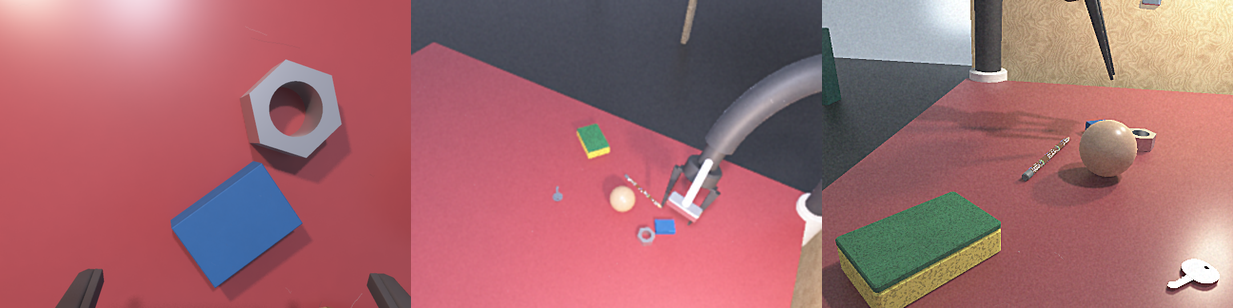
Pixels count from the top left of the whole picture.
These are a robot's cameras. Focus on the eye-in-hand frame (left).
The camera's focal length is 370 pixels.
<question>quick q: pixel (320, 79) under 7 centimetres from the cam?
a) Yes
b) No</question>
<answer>b</answer>
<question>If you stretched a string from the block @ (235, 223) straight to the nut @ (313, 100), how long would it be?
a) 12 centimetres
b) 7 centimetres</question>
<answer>b</answer>
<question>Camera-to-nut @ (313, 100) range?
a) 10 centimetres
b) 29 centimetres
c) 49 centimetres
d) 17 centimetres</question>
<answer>d</answer>
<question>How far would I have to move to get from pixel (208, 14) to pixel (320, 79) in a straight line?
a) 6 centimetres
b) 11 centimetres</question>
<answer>a</answer>
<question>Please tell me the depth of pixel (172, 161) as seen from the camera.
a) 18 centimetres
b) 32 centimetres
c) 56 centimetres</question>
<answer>a</answer>
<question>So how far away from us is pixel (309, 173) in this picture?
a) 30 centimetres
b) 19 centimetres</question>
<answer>b</answer>
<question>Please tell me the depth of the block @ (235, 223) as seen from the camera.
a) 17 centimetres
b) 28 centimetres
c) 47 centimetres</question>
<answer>a</answer>
